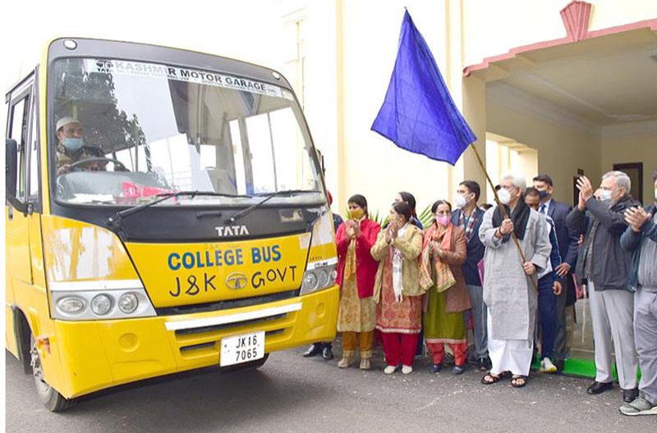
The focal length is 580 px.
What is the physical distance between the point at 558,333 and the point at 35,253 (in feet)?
14.5

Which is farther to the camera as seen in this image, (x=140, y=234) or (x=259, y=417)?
(x=259, y=417)

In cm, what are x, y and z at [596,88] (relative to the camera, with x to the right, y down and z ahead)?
(475, -228, 1030)

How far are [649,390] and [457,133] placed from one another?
8.05 feet

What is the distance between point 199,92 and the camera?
14.1ft

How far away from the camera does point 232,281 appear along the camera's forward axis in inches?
157

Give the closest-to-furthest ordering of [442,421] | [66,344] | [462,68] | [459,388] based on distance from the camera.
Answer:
[66,344] → [442,421] → [459,388] → [462,68]

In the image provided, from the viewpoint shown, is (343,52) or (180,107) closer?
(180,107)

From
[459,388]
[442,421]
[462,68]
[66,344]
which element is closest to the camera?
[66,344]

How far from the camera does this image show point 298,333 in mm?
4375

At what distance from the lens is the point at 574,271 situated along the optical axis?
537 centimetres

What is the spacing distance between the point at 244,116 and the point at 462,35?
416 centimetres

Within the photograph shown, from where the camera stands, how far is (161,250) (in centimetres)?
371

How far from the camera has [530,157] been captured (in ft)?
39.0

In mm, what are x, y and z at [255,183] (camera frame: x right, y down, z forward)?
(-553, -253, 4426)

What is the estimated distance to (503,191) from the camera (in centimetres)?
491

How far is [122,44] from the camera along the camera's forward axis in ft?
13.4

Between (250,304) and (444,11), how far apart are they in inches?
207

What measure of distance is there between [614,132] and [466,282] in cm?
1076

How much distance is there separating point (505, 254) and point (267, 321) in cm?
211

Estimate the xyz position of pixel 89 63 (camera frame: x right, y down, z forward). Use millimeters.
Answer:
(-1609, -1033, 3926)

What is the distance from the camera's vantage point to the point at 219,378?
17.6 feet

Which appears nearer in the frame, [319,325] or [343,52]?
[319,325]
